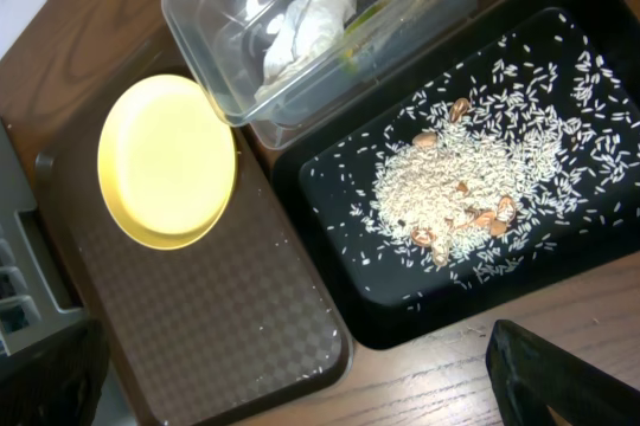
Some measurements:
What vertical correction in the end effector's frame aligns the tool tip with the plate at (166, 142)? down 3.6 cm
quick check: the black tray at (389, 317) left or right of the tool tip right
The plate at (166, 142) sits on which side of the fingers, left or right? left
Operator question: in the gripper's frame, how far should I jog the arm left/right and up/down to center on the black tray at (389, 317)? right 8.5 cm and down 15.9 cm
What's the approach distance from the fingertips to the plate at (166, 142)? 34.6 cm
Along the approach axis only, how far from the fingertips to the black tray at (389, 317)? 20.4 cm
